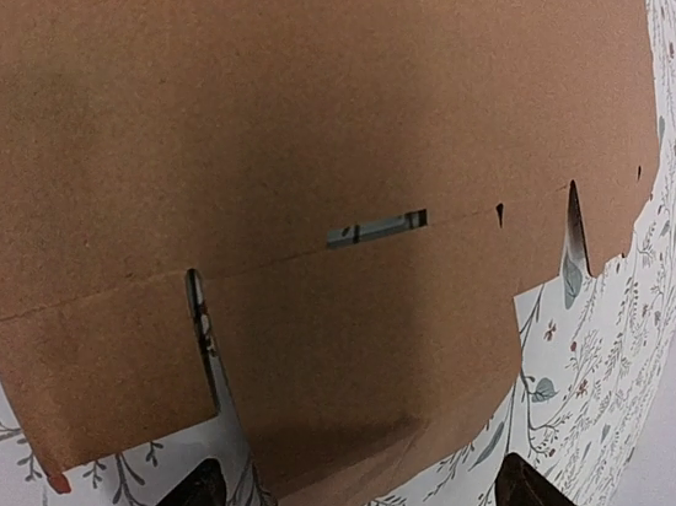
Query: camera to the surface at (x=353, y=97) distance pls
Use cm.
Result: roughly 9.8 cm
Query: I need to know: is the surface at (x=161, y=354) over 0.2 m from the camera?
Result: no
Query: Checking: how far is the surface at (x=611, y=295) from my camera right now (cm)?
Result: roughly 21.9 cm
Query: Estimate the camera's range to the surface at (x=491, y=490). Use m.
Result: roughly 0.192 m
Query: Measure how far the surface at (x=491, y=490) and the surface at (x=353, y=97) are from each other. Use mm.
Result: roughly 208 mm
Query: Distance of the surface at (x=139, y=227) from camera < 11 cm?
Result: yes
